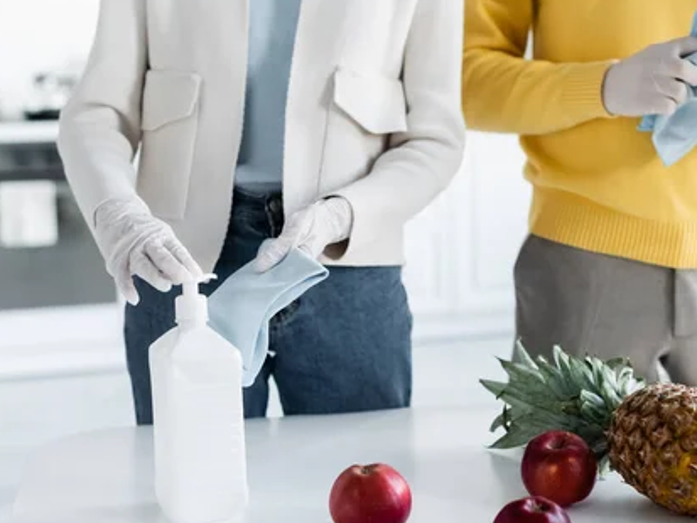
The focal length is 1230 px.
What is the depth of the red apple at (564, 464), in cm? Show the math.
Opposite edges: (561, 430), (561, 507)
Actual span ~ 7.0 cm
Apparent span = 507 - 430 = 77 px
Depth = focal length * actual span / apparent span = 1230 * 7.0 / 77 = 111.8 cm
